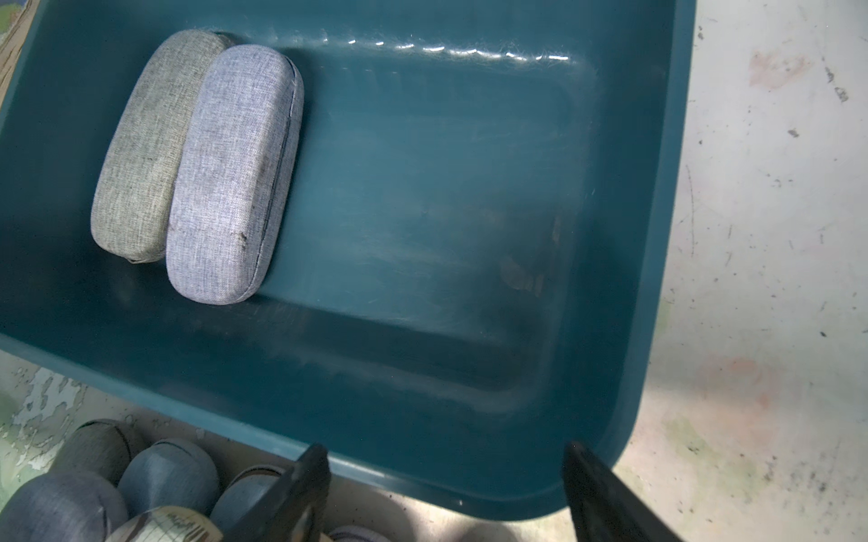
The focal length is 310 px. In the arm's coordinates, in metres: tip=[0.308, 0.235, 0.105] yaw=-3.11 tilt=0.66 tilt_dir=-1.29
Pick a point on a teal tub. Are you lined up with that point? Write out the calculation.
Teal tub: pixel (438, 341)
Spot straight below the gripper: (463, 398)
Offset right in the picture ≈ -0.016 m
Offset up in the picture ≈ 0.030 m
Picture right, in the arm's axes = (cos(yaw), sin(yaw)) = (cos(-3.11), sin(-3.11)) = (-1.000, -0.032)
Picture up, in the arm's axes = (-sin(yaw), cos(yaw)) = (0.032, -1.000)
Move = offset right × picture right + offset up × picture up = -0.016 × (-1.000, -0.032) + 0.030 × (0.032, -1.000) = (0.017, -0.029) m
New position = tip + move = (0.308, 0.235) + (0.017, -0.029) = (0.325, 0.206) m
Distance to move = √(0.017² + (-0.029)²) = 0.034 m
Lined up (within 0.02 m)? 0.034 ≥ 0.02, so no
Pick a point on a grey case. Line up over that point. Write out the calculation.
Grey case: pixel (245, 123)
Spot straight below the gripper: (463, 398)
Offset right in the picture ≈ -0.128 m
Offset up in the picture ≈ 0.150 m
Picture right, in the arm's axes = (cos(yaw), sin(yaw)) = (cos(-3.11), sin(-3.11)) = (-1.000, -0.032)
Picture up, in the arm's axes = (-sin(yaw), cos(yaw)) = (0.032, -1.000)
Move = offset right × picture right + offset up × picture up = -0.128 × (-1.000, -0.032) + 0.150 × (0.032, -1.000) = (0.133, -0.146) m
New position = tip + move = (0.308, 0.235) + (0.133, -0.146) = (0.441, 0.089) m
Distance to move = √(0.133² + (-0.146)²) = 0.197 m
Lined up to begin with (within 0.02 m)? 0.197 ≥ 0.02, so no
